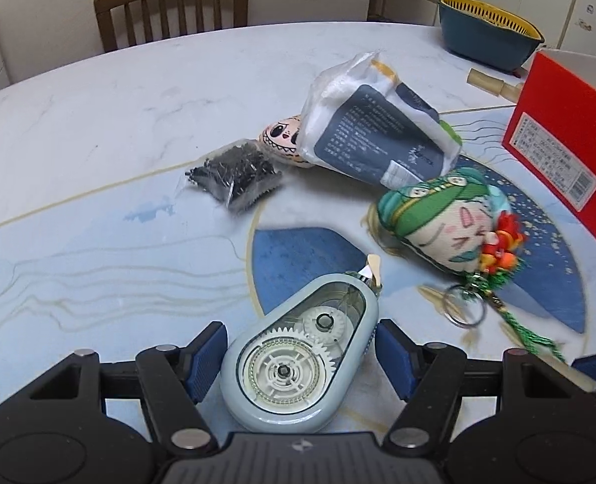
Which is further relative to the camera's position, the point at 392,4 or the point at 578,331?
the point at 392,4

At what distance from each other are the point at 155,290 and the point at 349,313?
117 millimetres

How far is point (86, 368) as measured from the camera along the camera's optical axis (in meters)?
0.081

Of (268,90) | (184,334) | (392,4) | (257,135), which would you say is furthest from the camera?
(392,4)

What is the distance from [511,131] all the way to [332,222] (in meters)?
0.217

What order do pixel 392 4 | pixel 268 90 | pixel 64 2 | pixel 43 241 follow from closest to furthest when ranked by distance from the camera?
pixel 43 241, pixel 268 90, pixel 64 2, pixel 392 4

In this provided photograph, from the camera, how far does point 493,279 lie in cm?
21.2

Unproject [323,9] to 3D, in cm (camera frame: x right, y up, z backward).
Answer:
(8.9, 83.9, -115.5)

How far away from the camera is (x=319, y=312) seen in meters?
0.152

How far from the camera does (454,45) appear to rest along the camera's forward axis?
471 mm

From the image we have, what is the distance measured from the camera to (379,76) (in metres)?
0.218

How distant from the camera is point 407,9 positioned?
8.028 feet

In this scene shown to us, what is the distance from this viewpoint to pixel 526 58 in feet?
1.428

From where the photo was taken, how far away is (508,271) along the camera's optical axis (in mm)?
217

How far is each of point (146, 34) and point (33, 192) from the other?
2.959 feet

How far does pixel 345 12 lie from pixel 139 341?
1392mm

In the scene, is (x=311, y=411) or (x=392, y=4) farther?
(x=392, y=4)

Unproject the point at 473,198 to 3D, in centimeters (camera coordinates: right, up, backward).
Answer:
(10.6, 2.6, -20.8)

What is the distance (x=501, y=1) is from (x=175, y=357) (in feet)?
8.304

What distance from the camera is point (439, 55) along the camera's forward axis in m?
0.475

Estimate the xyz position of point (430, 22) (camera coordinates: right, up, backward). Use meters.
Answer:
(0.989, 1.642, -2.309)

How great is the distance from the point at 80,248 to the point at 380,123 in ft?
0.715

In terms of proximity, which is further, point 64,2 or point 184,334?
point 64,2
